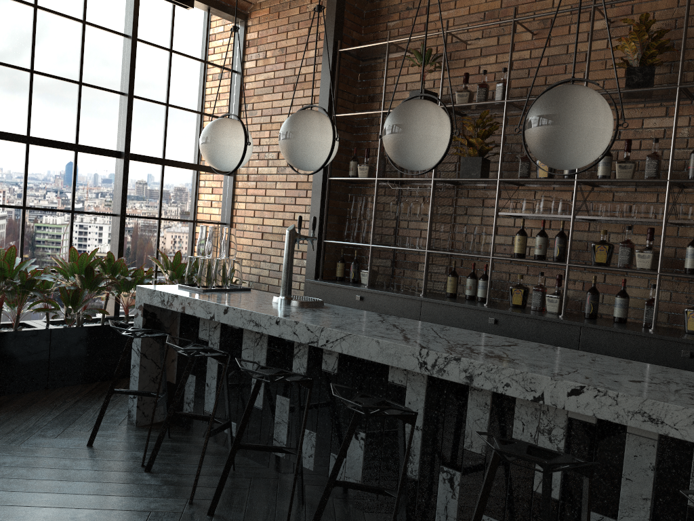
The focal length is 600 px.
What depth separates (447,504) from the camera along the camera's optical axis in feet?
8.56

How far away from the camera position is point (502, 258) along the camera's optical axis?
436cm

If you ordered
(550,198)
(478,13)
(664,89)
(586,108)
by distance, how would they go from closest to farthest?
(586,108), (664,89), (550,198), (478,13)

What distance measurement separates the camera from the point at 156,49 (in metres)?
5.54

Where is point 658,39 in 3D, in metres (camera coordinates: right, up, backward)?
(2.03, 1.44, -3.92)

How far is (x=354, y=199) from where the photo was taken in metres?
5.42

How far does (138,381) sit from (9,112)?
2436mm

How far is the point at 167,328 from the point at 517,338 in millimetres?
2373

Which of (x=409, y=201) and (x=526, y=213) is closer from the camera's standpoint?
(x=526, y=213)

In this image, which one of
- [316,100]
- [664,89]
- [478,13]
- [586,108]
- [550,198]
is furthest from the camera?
[316,100]

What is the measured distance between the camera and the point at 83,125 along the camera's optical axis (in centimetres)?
508

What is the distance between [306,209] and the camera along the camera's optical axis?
5.59m

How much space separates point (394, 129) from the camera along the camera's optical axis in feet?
9.17

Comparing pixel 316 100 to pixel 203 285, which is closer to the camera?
pixel 203 285

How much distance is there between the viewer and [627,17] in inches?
165

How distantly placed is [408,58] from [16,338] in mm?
3715

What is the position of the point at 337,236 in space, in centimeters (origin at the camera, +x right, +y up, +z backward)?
(-9, 23, -571)

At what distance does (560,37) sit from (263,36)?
2944 mm

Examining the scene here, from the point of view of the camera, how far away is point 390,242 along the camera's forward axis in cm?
536

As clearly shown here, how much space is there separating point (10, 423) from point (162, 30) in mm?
3652

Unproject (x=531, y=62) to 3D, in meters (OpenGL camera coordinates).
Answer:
(1.42, 1.52, -4.63)

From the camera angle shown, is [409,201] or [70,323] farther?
[409,201]

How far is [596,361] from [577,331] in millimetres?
1468
